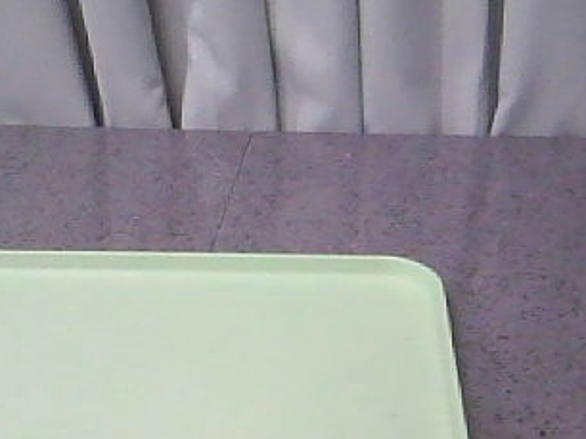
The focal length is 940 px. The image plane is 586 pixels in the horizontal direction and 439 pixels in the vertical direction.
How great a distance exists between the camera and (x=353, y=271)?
56.9cm

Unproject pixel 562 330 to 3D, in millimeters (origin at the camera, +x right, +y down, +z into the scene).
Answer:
(150, 62, 526)

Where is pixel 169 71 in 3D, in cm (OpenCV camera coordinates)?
(-10.3, -12.2, 79.3)

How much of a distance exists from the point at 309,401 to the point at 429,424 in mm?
60

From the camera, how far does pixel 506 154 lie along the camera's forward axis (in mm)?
743

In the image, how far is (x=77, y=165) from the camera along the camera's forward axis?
73.5cm

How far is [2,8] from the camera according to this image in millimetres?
757

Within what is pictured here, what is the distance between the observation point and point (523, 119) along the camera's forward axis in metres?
0.774

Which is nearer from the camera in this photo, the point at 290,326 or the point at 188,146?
the point at 290,326

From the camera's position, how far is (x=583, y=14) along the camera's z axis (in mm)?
729

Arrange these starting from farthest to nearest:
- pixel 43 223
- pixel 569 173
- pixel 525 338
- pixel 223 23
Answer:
pixel 223 23 → pixel 569 173 → pixel 43 223 → pixel 525 338

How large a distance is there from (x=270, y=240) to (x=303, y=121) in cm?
19.9

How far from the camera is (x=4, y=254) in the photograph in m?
0.580

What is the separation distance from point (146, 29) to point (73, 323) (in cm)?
32.7

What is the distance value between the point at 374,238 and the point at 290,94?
209mm

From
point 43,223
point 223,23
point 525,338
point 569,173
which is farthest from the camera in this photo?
point 223,23

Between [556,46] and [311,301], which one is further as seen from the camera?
[556,46]

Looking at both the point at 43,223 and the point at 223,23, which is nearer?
the point at 43,223

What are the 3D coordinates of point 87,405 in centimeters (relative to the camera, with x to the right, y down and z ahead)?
(-10.1, 9.1, 45.7)

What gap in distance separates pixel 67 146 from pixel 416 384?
0.406m

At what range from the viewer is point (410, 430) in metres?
0.445

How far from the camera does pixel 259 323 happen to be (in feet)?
1.715

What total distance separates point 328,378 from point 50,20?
1.395 feet
